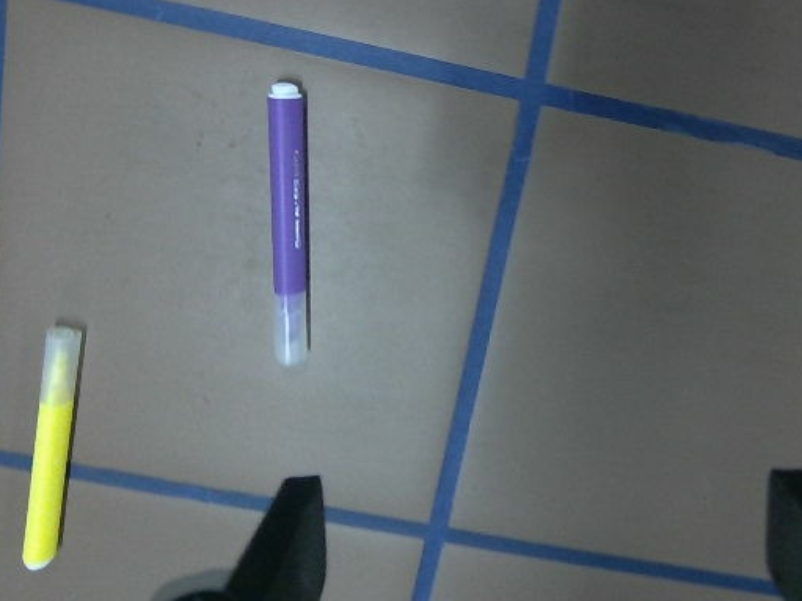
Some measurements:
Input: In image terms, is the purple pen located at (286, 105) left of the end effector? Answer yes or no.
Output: yes
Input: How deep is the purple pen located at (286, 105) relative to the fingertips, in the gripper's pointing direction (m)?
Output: 0.179 m or so.
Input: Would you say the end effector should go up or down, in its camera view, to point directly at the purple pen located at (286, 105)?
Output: Shift up.
